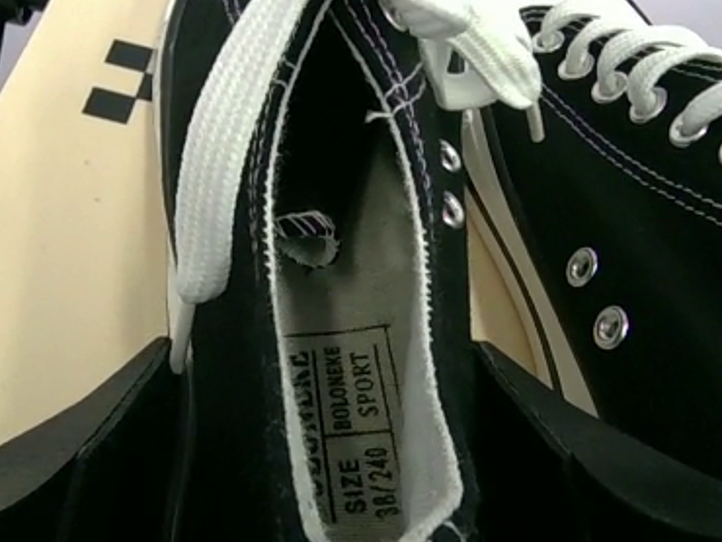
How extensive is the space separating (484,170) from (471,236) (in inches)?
0.87

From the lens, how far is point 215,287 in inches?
4.19

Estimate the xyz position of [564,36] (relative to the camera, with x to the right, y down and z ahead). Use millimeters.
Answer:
(57, -66, 216)

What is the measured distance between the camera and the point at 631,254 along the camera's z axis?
16.4cm

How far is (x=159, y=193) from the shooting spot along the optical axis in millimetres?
199

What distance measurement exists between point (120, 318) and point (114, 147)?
58 mm

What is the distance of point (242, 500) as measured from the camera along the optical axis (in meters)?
0.092

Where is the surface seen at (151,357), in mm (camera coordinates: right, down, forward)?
(-37, 15, 134)

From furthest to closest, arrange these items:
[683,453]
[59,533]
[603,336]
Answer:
[603,336], [683,453], [59,533]

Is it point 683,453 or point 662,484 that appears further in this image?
point 683,453

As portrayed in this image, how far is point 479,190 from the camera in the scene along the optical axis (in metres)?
0.225

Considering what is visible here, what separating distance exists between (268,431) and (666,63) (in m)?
0.134

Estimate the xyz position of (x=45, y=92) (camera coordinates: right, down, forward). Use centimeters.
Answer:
(-8.9, -5.1, 21.4)

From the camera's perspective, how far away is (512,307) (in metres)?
0.215

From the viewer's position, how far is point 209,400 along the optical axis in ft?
0.340

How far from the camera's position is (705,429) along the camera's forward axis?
0.444 ft

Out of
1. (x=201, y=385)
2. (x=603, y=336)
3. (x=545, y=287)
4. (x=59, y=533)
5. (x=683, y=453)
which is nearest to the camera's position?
(x=59, y=533)

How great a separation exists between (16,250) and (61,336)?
2.7 centimetres

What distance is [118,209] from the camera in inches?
7.58

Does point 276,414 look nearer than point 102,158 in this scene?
Yes

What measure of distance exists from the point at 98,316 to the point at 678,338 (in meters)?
0.122

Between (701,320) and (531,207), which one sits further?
(531,207)

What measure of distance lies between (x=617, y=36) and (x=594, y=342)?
0.268 ft
